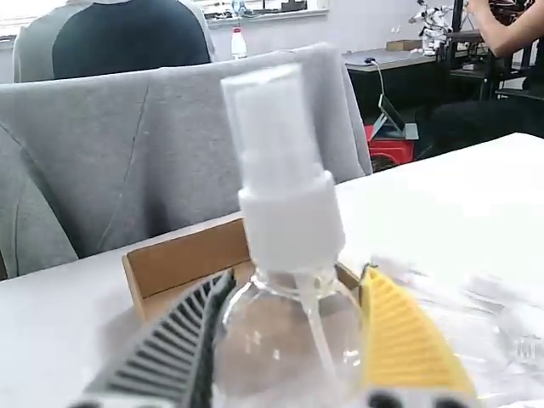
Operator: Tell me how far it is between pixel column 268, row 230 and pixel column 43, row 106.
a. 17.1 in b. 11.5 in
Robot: a
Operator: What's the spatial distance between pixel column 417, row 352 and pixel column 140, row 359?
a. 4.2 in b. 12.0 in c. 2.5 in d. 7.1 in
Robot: c
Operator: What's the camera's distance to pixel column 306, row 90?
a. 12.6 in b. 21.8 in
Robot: b
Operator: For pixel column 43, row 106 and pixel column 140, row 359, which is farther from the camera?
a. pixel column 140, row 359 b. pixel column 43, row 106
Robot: b
